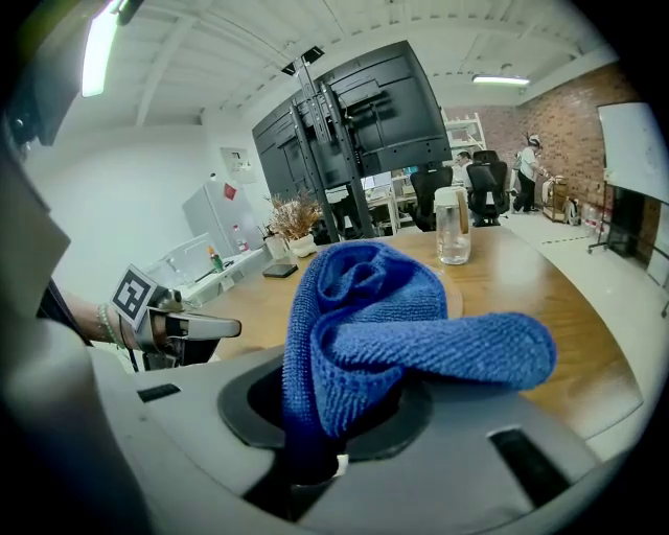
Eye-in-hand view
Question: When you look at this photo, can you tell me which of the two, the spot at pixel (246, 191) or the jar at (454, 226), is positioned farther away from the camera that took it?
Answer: spot at pixel (246, 191)

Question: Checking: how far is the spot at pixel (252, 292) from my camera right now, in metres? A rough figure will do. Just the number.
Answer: 0.50

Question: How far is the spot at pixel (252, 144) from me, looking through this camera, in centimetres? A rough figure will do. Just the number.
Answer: 200

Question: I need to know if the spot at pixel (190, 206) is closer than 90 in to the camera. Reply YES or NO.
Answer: YES

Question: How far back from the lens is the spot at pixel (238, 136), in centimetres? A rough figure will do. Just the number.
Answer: 178

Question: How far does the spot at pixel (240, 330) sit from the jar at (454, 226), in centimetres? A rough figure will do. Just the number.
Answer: 42

